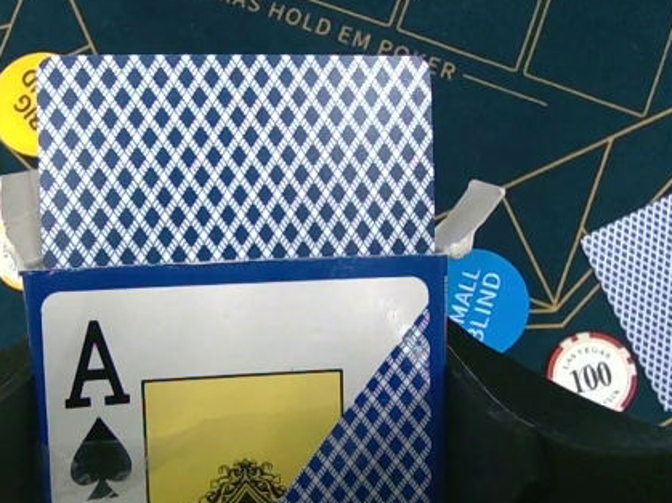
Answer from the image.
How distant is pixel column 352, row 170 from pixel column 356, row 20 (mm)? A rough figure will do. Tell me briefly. It comes to 219mm.
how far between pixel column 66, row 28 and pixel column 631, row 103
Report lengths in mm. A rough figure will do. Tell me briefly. approx 272mm
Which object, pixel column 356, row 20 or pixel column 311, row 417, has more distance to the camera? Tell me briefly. Pixel column 356, row 20 is farther.
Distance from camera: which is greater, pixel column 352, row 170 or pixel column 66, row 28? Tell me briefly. The more distant is pixel column 66, row 28.
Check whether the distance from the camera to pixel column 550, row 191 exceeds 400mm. No.
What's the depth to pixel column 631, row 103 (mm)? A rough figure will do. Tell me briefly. It's 301mm away.
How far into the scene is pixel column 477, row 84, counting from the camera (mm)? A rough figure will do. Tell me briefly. I'd estimate 299mm.
